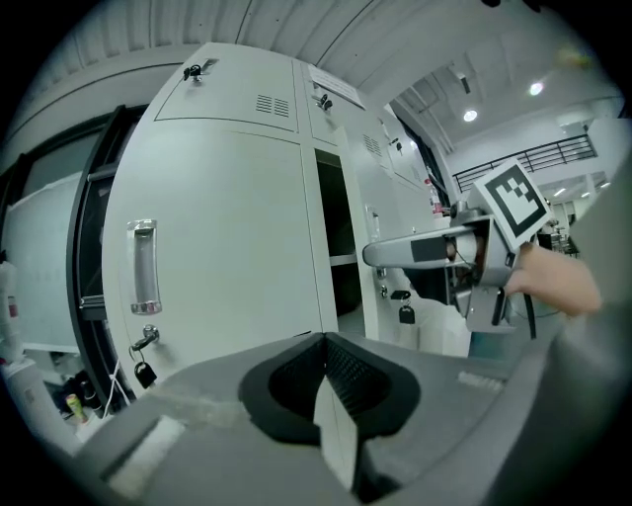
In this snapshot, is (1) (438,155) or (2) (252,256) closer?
(2) (252,256)

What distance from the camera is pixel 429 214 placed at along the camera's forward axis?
513 mm

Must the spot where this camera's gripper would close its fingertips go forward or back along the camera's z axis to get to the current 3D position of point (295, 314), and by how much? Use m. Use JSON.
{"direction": "forward", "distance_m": 0.085}

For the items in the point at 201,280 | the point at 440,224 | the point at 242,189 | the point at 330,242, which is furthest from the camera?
the point at 440,224

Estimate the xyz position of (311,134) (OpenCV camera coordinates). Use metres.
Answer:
(-0.016, -0.244, 0.249)

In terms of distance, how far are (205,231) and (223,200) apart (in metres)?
0.05

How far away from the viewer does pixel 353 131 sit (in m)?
0.32

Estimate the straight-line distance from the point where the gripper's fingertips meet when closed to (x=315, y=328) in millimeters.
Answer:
111

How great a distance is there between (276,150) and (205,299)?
0.781 feet

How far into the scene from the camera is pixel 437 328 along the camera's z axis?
0.47 m

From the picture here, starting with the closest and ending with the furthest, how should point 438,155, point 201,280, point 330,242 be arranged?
1. point 201,280
2. point 330,242
3. point 438,155

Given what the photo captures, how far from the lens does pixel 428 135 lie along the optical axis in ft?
10.93

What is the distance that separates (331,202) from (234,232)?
164mm

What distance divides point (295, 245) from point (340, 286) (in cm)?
9.7

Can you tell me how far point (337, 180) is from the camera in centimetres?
26.6

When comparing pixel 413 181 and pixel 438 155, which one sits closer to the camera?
pixel 413 181

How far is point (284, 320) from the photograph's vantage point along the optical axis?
0.609ft

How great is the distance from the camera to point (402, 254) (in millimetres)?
122

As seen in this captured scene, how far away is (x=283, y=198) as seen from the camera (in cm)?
20.6

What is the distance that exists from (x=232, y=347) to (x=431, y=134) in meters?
6.24

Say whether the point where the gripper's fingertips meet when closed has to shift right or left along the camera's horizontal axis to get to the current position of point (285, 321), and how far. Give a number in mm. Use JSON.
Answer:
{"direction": "left", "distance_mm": 53}

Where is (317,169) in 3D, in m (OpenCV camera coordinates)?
(-0.004, -0.160, 0.251)

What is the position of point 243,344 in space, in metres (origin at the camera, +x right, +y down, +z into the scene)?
(-0.093, 0.107, 0.155)

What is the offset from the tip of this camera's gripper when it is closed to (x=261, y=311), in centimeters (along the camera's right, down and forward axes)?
(-8.1, 1.5, 6.2)

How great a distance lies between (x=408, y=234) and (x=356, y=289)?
0.839 ft

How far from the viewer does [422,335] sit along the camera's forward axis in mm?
384

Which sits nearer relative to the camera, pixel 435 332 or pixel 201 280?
pixel 201 280
